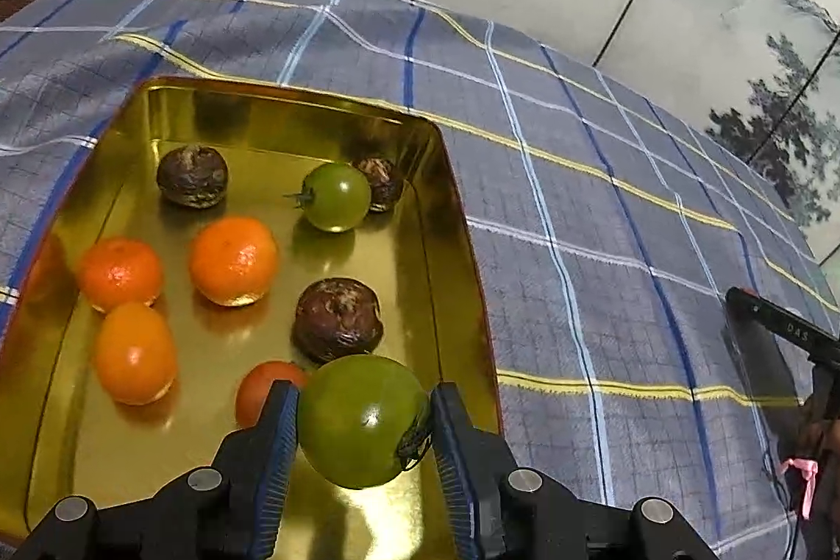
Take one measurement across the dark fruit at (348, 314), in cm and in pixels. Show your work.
Real span ≈ 3.8 cm
Edges: (292, 327), (379, 308)
Span in pixels = sqrt((379 - 292)^2 + (327 - 308)^2) = 89 px
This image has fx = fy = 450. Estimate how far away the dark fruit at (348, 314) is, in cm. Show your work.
Distance from the camera = focal length * real span / span in pixels = 450 * 3.8 / 89 = 19.2 cm
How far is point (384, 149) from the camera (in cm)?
26.9
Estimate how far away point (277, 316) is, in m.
0.208
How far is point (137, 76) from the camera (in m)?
0.275
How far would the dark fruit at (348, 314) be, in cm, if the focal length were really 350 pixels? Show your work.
Distance from the camera = focal length * real span / span in pixels = 350 * 3.8 / 89 = 14.9 cm
